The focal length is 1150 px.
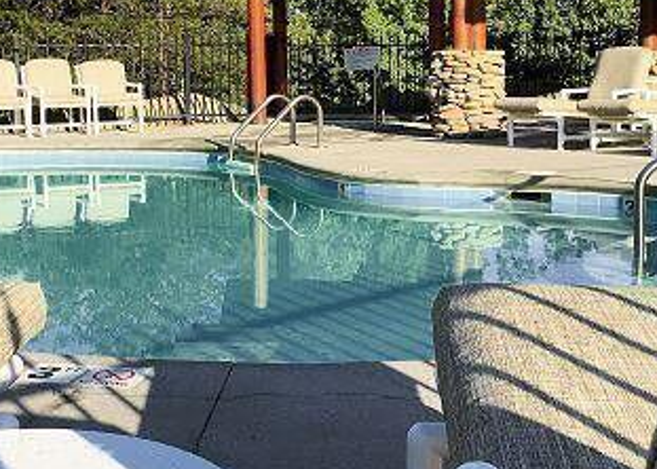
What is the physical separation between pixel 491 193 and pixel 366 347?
3811 millimetres

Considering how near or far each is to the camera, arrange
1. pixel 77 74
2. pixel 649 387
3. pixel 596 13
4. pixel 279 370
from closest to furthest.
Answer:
pixel 649 387
pixel 279 370
pixel 77 74
pixel 596 13

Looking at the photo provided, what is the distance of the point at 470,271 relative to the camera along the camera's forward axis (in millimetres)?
6896

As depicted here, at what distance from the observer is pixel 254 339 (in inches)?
220

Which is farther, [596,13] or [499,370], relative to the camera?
[596,13]

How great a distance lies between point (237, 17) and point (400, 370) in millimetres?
20716

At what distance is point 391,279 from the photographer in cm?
677

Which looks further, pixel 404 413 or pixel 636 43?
pixel 636 43

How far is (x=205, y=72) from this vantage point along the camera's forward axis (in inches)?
792

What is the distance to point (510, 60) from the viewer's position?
58.2 feet

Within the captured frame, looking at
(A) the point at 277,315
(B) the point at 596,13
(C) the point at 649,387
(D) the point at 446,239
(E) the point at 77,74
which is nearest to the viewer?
(C) the point at 649,387

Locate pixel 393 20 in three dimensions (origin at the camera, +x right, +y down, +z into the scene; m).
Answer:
(1.39, -4.58, 24.56)

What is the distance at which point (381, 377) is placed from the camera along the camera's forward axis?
12.3 ft

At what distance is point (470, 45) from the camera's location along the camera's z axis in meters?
12.6

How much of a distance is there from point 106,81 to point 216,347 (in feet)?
32.8

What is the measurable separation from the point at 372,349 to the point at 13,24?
53.6 ft

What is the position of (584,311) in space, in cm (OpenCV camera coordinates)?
(59, 18, 268)

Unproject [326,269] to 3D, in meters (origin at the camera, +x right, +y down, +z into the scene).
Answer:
(-0.02, 0.22, 7.13)

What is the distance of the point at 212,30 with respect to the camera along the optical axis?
22.8 m

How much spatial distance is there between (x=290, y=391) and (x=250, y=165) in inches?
315

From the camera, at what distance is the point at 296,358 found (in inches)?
209

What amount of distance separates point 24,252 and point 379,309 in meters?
3.00
